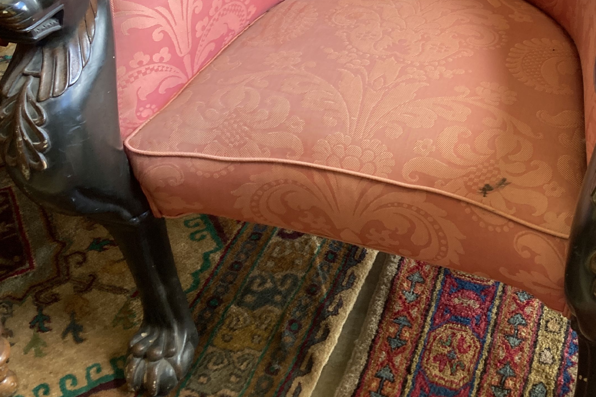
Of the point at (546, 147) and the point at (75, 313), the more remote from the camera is the point at (75, 313).
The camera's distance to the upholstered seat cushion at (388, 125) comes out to 4 feet.
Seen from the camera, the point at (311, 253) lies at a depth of 6 feet.
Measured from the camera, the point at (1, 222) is 6 feet away.
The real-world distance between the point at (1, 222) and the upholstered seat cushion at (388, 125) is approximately 3 feet.
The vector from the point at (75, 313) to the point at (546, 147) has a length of 3 feet.
